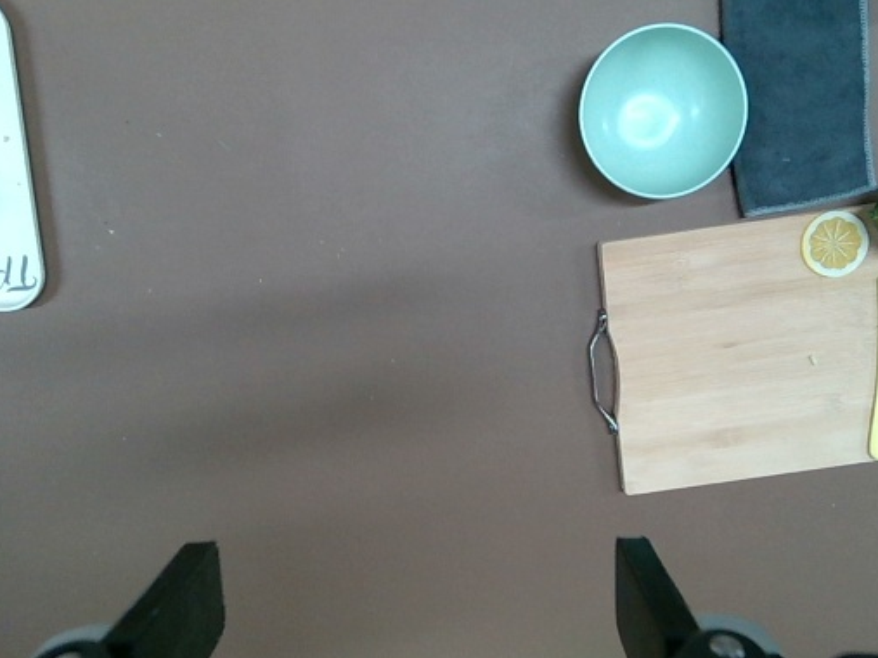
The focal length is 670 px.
Query: How much is the width of the green bowl at pixel (662, 99), in millimeters?
Result: 132 millimetres
Query: What is the direct line distance between the cutting board at pixel (743, 350) and the green bowl at pixel (662, 99), in millimeters?
Result: 231 millimetres
